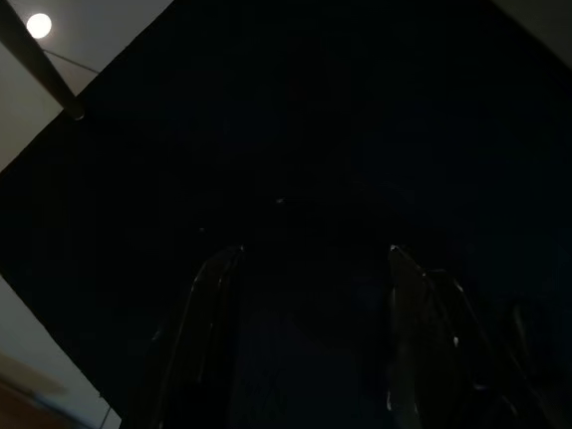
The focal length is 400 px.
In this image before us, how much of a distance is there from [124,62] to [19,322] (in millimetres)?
526

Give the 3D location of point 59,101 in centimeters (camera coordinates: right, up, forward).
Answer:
(-37.7, 18.9, 65.7)

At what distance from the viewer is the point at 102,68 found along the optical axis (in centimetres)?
77.3

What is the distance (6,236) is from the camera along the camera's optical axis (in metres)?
0.75

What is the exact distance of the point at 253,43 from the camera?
2.484 feet

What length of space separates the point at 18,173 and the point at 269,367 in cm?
60.2

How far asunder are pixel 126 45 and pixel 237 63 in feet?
0.74

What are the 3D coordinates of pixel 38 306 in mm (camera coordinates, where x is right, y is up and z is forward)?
(-453, -168, 724)

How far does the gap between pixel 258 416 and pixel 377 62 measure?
2.189 ft

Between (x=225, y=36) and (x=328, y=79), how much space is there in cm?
21.4

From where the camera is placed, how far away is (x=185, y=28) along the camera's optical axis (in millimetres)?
764

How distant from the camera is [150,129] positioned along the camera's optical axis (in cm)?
76.1

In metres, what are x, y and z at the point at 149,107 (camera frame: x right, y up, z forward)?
(-0.261, 0.207, 0.763)

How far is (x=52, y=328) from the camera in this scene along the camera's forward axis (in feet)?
2.34

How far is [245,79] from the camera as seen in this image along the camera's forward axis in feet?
2.48

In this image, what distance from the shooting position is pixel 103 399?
0.69m

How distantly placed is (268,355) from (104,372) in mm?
297

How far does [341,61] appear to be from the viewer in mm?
751
